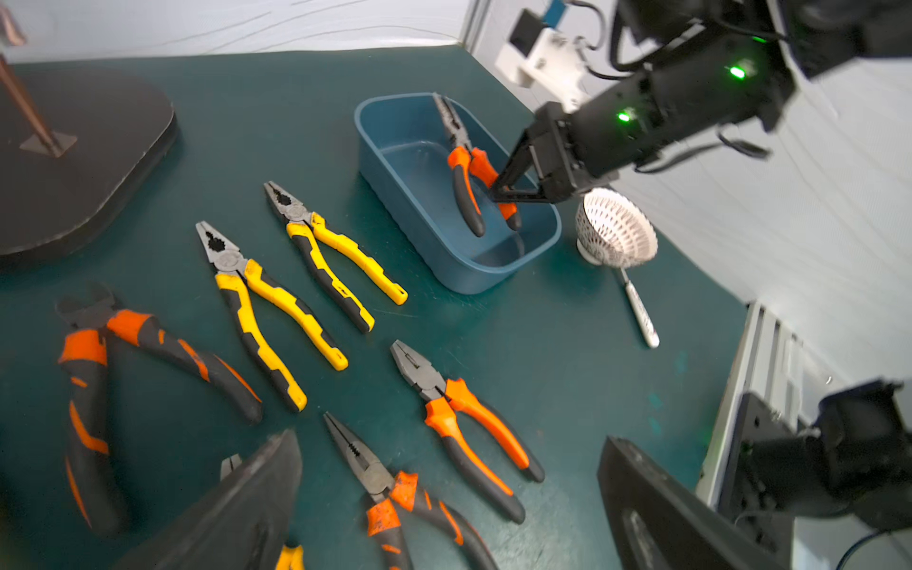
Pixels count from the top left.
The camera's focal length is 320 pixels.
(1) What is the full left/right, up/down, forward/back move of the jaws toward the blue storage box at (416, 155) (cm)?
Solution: left 5 centimetres, up 3 centimetres and forward 39 centimetres
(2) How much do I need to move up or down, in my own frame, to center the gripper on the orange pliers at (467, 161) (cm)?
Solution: up 4 centimetres
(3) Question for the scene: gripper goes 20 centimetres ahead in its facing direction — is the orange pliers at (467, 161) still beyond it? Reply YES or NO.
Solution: YES
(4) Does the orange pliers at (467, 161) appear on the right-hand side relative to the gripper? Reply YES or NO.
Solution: YES
